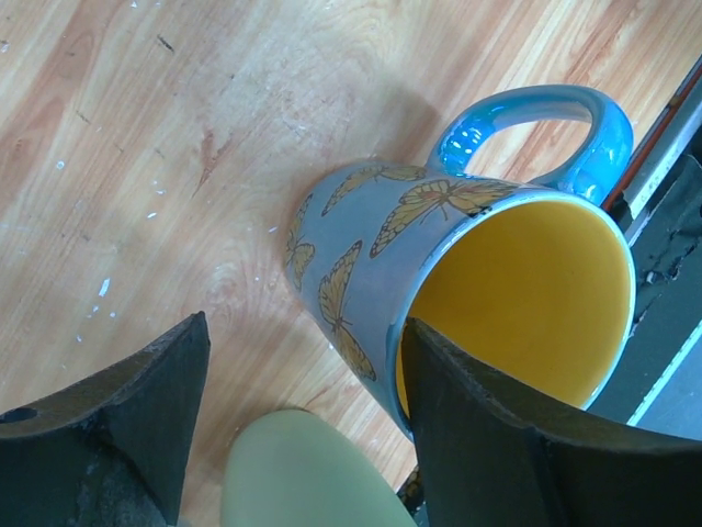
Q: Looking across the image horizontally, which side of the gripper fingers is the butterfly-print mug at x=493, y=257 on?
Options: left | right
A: right
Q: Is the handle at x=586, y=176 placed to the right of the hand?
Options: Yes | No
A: Yes
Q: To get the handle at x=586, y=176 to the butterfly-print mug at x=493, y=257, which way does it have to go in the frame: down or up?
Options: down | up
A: down
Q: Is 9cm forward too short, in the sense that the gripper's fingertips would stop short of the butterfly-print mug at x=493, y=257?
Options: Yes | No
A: No
